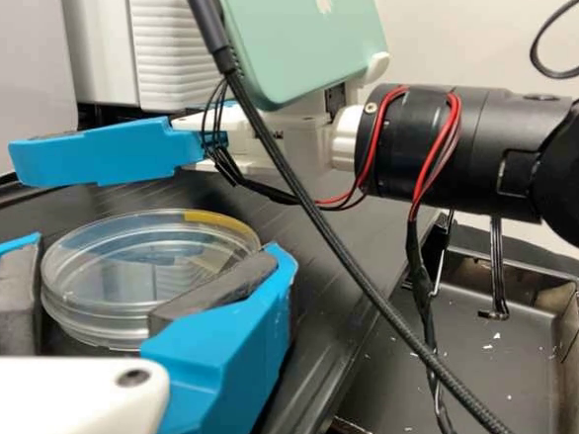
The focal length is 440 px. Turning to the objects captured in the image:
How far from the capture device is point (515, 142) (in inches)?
7.21

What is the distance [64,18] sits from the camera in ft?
1.387

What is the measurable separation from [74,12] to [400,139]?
1.261 ft

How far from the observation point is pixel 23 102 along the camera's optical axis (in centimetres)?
39.3

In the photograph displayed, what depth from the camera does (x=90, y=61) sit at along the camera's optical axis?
0.454m

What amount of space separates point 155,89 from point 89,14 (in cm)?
9.2

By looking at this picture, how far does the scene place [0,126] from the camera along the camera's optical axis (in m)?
0.377

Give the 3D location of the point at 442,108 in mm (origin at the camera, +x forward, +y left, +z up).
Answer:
(197, -67, 48)

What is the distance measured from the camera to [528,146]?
0.594 ft

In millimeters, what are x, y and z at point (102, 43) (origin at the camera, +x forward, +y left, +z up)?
(445, 188, 174)

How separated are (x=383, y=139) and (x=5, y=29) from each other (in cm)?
34.2

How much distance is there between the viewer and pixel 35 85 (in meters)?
0.401

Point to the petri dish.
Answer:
[149, 265]

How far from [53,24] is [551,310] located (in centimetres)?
52.7

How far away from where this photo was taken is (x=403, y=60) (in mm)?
688
